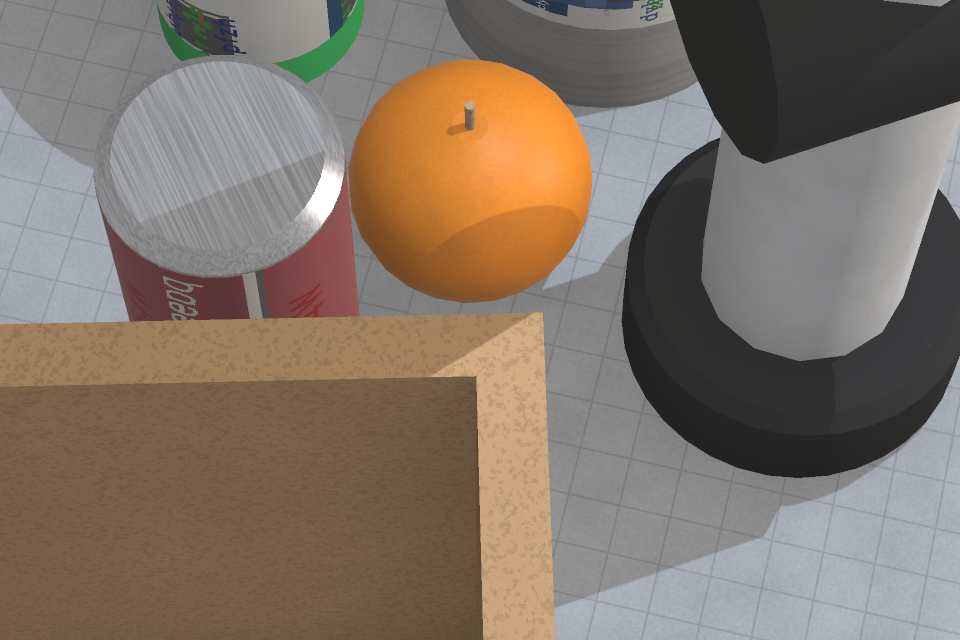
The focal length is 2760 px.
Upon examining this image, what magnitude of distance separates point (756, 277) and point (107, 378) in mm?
182

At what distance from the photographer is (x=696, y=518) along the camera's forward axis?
687 mm

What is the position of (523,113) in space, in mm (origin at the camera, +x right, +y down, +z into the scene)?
(11, -50, 674)

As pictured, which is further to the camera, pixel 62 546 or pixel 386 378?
pixel 62 546

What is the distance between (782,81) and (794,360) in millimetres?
158

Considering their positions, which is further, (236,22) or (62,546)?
(236,22)

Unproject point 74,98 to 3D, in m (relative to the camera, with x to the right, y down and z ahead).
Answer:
(-0.108, -0.059, 0.738)

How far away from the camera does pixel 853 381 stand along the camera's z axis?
664 mm

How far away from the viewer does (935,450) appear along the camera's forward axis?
0.69m

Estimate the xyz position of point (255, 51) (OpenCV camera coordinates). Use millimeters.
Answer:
(-59, -70, 719)

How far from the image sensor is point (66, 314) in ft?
2.33

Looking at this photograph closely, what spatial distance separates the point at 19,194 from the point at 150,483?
18.5 cm

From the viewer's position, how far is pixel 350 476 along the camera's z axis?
0.56 meters

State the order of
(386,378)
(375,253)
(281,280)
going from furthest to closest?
1. (375,253)
2. (281,280)
3. (386,378)

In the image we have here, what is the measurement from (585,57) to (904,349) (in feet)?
0.38

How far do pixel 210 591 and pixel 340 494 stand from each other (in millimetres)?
65

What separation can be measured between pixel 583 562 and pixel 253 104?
0.531ft

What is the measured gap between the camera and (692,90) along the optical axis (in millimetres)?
739

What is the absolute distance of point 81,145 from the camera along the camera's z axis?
732 millimetres

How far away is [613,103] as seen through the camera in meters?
0.73

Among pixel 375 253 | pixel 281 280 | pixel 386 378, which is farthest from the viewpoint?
pixel 375 253

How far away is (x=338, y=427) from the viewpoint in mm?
537

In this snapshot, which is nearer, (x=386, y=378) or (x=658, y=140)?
(x=386, y=378)
